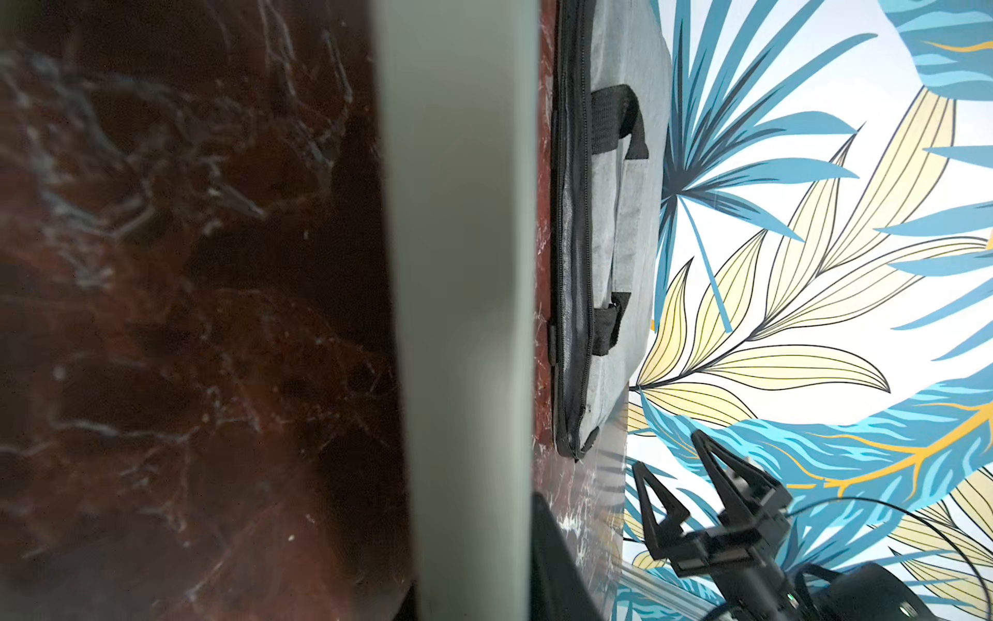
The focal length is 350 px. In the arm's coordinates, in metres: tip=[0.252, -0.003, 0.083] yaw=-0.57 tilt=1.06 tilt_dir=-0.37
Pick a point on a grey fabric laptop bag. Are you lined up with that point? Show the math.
Grey fabric laptop bag: at (615, 65)
Where the gripper would land if lowered straight down: (331, 426)
Gap right in the image ≈ 0.238 m
Gap up in the image ≈ 0.164 m
Image right, in the arm's axes = (cos(yaw), sin(yaw)) = (cos(-0.57), sin(-0.57)) = (0.842, -0.540)
Image up, in the arm's axes = (-sin(yaw), cos(yaw)) = (0.540, 0.842)
Move = gap right * image right + gap up * image up = 0.238 * (0.842, -0.540) + 0.164 * (0.540, 0.842) = (0.289, 0.010) m
New position = tip + move = (0.252, -0.003) + (0.289, 0.010) = (0.541, 0.007) m
Distance to move = sqrt(0.289^2 + 0.010^2) = 0.289 m
Lined up (within 0.02 m)? 0.289 >= 0.02, so no
